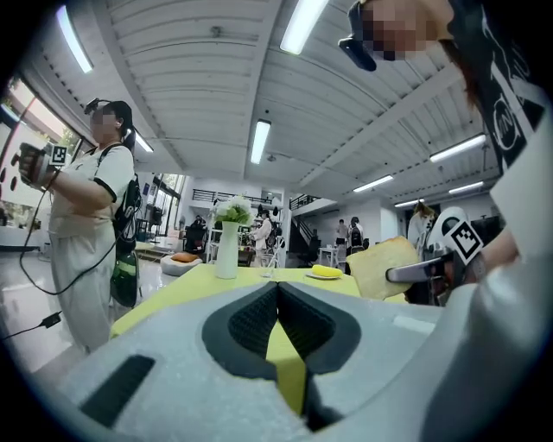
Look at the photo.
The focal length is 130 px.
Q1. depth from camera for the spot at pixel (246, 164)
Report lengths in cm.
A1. 344.1 centimeters

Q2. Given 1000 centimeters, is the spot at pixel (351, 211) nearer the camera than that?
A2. yes

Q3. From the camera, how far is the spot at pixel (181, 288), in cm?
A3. 31.2 centimeters

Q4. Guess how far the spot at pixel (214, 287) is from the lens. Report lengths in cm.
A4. 37.3 centimeters

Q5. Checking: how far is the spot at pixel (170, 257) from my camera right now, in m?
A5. 2.411 meters

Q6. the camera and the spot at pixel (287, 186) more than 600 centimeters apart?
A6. no

